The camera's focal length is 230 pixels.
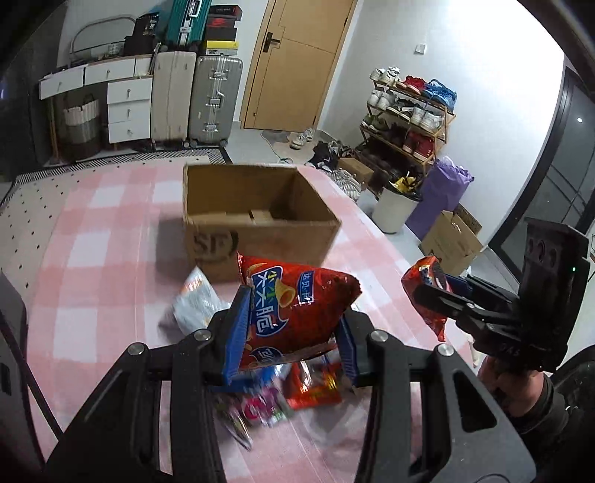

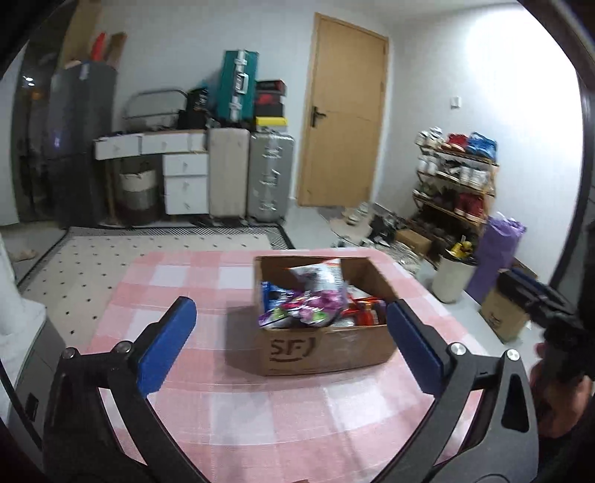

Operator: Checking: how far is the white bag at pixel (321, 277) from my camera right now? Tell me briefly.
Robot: Roughly 33.0 centimetres from the viewpoint.
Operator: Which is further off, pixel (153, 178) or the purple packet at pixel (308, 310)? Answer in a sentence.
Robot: That would be pixel (153, 178).
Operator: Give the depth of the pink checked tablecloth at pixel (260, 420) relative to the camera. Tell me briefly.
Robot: Somewhere near 22.1 centimetres.
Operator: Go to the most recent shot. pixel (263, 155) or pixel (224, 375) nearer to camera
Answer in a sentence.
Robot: It looks like pixel (224, 375) is nearer.
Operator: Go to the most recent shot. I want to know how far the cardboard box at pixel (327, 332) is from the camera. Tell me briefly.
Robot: Roughly 26.4 centimetres from the viewpoint.
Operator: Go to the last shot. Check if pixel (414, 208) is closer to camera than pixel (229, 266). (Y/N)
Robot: N.
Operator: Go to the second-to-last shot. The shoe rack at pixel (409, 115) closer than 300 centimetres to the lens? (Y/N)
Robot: Y.
